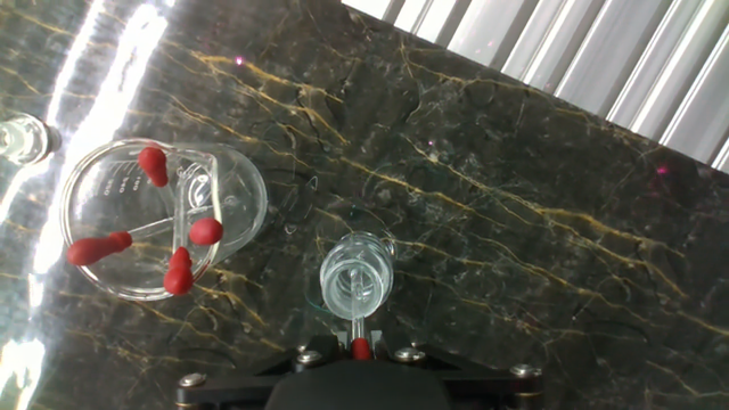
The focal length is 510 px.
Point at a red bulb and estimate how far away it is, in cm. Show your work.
Pixel: (206, 231)
Edge pixels: (190, 231), (222, 231)
Apparent span = 222 − 190 = 32 px
True span ≈ 1.5 cm
Depth = focal length × true span ÷ apparent span = 510 × 1.5 ÷ 32 = 23.9 cm
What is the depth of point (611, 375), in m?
0.367
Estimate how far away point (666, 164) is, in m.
0.350
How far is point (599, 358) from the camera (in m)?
0.367
